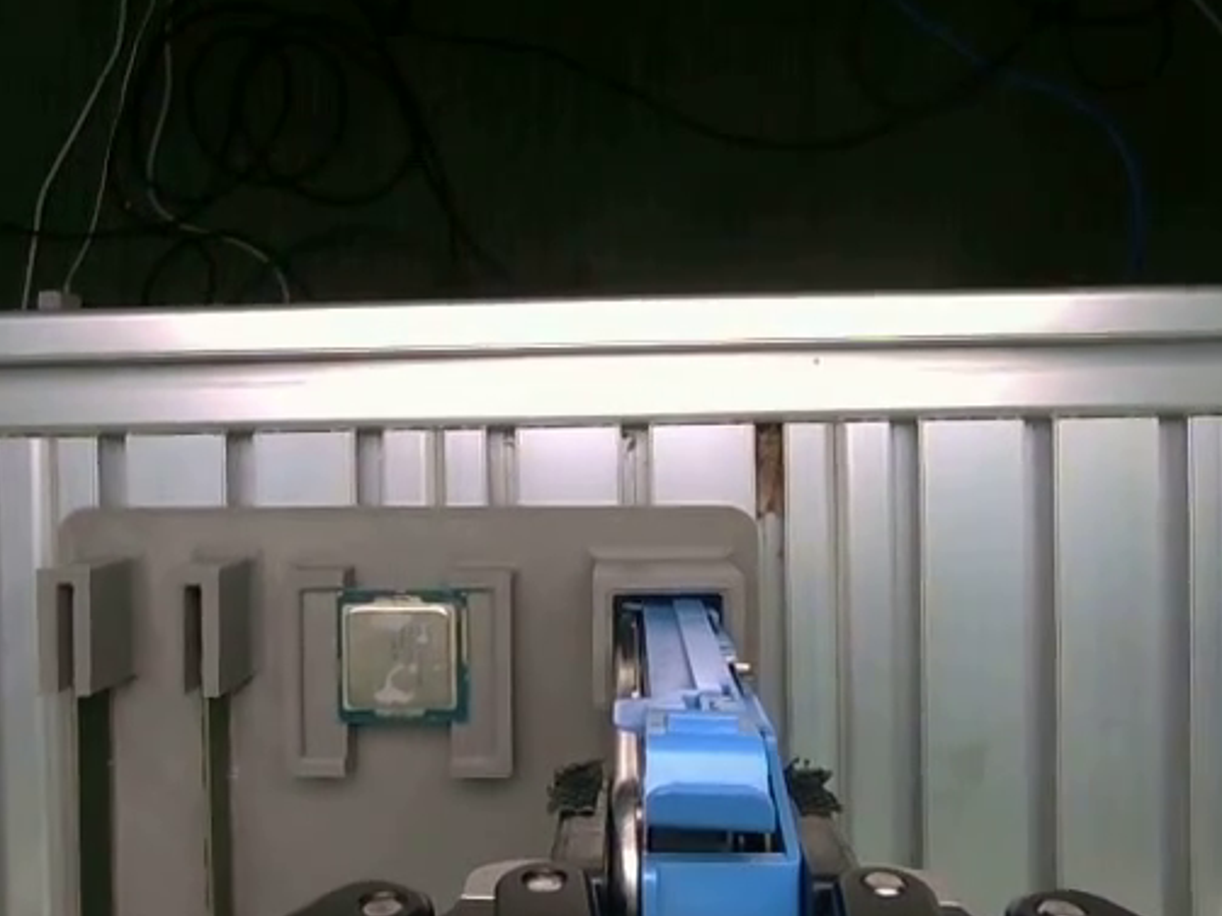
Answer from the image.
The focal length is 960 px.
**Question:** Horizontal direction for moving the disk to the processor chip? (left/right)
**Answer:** Left.

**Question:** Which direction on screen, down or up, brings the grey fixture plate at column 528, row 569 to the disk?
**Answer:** Down.

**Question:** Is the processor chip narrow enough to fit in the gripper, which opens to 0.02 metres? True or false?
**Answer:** False.

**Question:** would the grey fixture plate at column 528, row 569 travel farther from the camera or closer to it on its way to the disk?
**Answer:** Closer.

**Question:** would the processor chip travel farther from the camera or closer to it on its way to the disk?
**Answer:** Closer.

